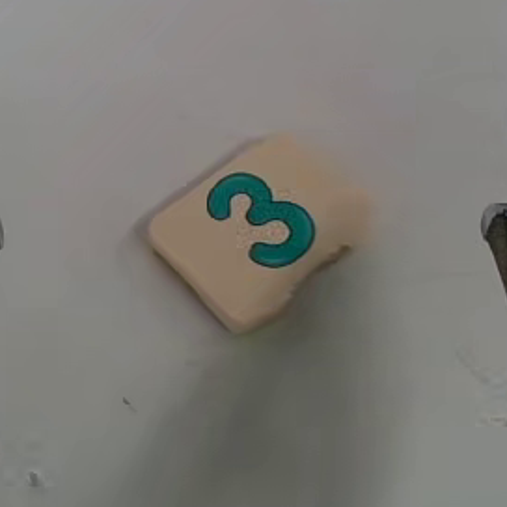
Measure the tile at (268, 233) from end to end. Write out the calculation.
Real size ≈ 2.6 cm
Opposite edges: (212, 170), (307, 277)
Size in the image = √((307 − 212)² + (277 − 170)²) = 143 px
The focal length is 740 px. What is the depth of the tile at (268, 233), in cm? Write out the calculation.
Depth = focal length × real size / size in the image = 740 × 2.6 / 143 = 13.5 cm
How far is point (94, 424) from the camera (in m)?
0.111
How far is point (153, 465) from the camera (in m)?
0.108
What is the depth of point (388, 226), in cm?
13.4
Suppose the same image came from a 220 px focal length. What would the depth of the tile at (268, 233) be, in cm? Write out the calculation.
Depth = focal length × real size / size in the image = 220 × 2.6 / 143 = 4.0 cm
